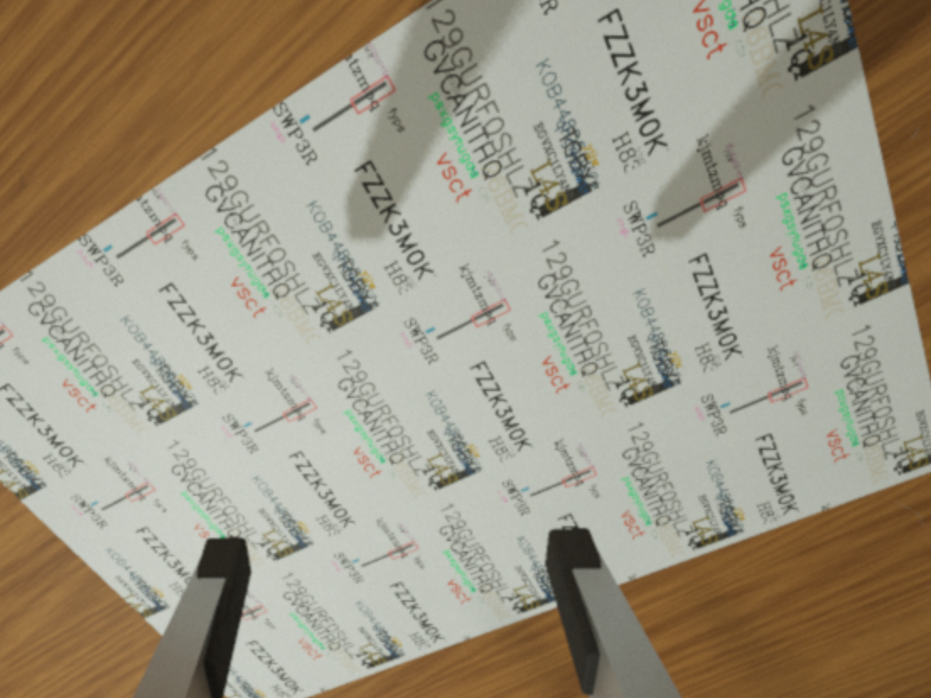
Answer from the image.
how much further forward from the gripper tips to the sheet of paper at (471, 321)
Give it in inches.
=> around 3.0 inches
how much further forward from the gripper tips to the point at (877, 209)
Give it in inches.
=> around 2.9 inches
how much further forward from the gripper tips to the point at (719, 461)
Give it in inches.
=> around 2.9 inches
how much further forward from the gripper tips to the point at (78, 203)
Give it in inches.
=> around 3.2 inches
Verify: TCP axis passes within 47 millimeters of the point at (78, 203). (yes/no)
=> no
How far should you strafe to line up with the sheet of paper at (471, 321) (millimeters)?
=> right by 24 millimeters
